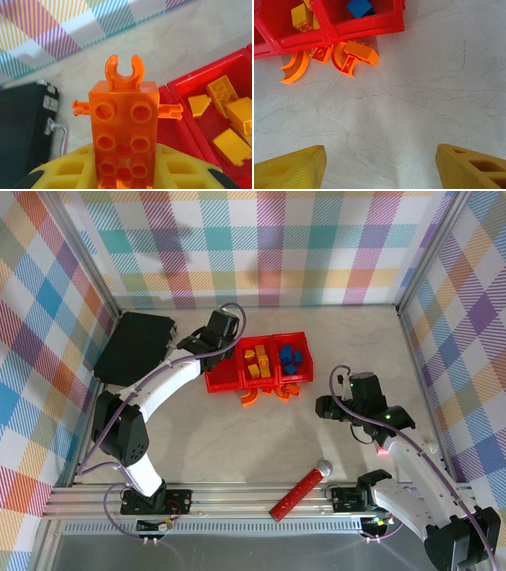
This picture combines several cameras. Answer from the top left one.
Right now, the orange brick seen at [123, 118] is 3.1 centimeters from the gripper tips.
